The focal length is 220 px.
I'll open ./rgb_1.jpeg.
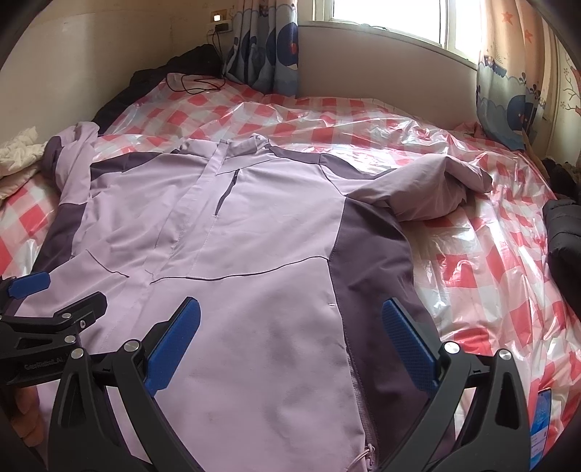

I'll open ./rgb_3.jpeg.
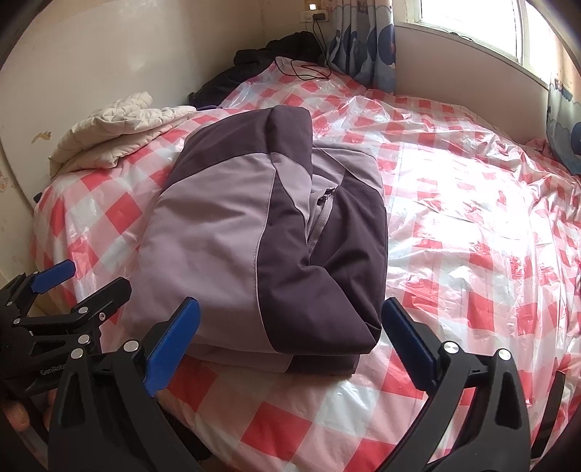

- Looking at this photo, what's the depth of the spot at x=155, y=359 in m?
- 0.065 m.
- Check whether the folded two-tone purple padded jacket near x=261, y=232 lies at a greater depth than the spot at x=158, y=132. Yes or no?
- No.
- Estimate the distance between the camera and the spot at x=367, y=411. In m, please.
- 0.173 m.
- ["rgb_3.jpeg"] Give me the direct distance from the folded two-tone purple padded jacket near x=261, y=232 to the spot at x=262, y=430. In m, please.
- 0.203 m.
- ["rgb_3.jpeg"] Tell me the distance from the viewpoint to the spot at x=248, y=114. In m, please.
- 0.292 m.
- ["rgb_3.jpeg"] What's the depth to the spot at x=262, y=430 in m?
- 0.166 m.
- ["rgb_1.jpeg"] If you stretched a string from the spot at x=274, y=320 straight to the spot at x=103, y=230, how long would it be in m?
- 0.293 m.
